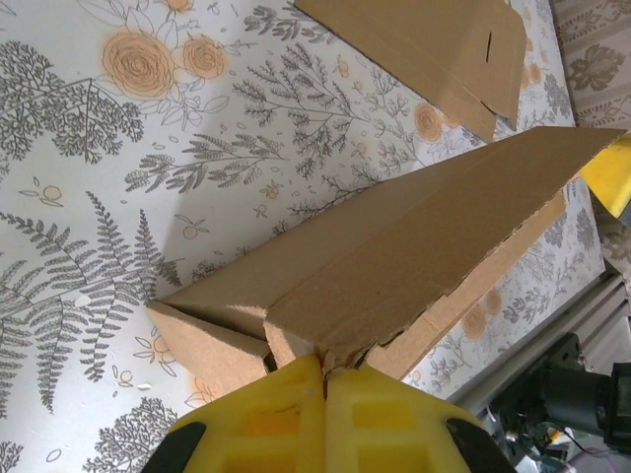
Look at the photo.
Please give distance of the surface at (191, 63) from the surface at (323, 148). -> 11.0 cm
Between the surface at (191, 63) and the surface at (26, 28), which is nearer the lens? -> the surface at (26, 28)
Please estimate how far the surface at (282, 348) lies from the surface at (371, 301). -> 2.6 cm
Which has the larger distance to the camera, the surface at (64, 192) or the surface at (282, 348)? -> the surface at (64, 192)
